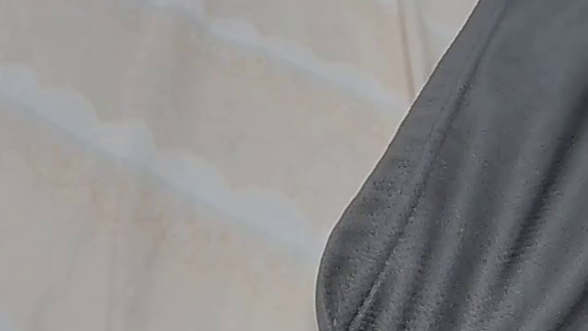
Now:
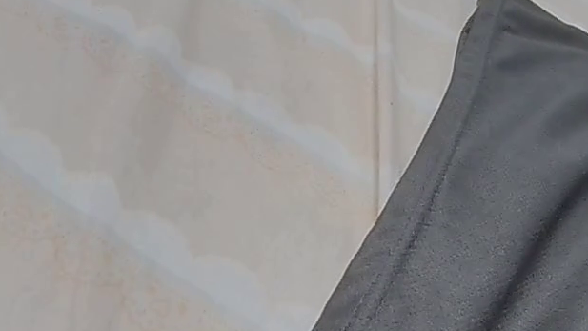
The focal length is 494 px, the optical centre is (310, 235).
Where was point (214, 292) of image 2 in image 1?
[254, 219]
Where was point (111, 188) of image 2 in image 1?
[145, 132]
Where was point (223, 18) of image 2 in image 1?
out of view
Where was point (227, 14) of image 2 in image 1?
out of view
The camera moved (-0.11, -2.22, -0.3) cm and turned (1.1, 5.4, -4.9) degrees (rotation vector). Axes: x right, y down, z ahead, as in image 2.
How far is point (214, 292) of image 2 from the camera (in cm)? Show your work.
Same point in image 1: (254, 219)
Lens distortion: small
Without the rotation = (254, 219) rotated by (-1.1, -5.4, 4.9) degrees = (207, 222)
Disparity in y = 222 - 292 = -70 px
Pixels from centre = 222 - 235 = -13 px
Depth = (focal length · move down - pixels from centre · move ahead) / disparity = (494 · (-2.22) - (-13) · (-0.3)) / (-70) = (-1096.68 - 3.9) / (-70) = -1100.58 / (-70) = 15.7 cm
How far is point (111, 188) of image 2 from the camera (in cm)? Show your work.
Same point in image 1: (145, 132)
Lens distortion: too large to triangulate
Estimated depth ≈ 16.3 cm
